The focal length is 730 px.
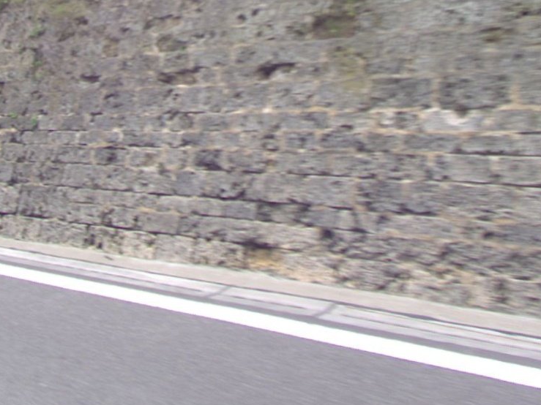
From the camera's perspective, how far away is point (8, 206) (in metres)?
8.48

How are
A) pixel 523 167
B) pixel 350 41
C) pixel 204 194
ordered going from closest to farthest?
pixel 523 167
pixel 350 41
pixel 204 194

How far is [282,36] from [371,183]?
165cm

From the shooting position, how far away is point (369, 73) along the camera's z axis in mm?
6271

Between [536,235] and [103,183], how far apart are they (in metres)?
4.25

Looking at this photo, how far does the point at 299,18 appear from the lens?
22.2 ft

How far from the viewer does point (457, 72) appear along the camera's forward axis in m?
5.96

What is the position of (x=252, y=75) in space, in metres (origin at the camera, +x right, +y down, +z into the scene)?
(-0.17, -1.17, 6.94)

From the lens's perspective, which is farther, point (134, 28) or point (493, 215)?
point (134, 28)

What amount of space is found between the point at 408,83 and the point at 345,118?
58 centimetres

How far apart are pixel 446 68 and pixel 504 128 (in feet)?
2.19

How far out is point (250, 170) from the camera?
6772 millimetres

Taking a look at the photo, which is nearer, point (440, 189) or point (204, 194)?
point (440, 189)

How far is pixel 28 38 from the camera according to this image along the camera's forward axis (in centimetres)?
891

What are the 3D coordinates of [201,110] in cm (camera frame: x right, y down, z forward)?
(-68, -88, 717)

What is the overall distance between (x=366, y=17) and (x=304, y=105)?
0.91 meters

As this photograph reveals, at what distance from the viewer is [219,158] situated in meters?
6.95

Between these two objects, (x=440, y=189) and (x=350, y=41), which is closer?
(x=440, y=189)

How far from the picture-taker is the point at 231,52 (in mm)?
7108

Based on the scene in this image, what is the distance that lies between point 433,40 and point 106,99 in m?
3.66

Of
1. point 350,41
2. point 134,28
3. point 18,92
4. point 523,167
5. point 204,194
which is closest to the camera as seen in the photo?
point 523,167

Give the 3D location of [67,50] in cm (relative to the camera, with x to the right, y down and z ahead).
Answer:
(-242, -175, 841)

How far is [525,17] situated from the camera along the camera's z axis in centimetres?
575
